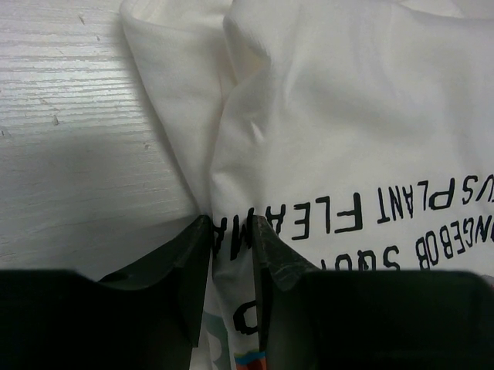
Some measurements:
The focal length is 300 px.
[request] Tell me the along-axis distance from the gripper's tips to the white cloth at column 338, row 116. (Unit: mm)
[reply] Something like 53 mm.
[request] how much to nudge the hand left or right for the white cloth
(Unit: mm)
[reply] My estimate is 58 mm to the right.
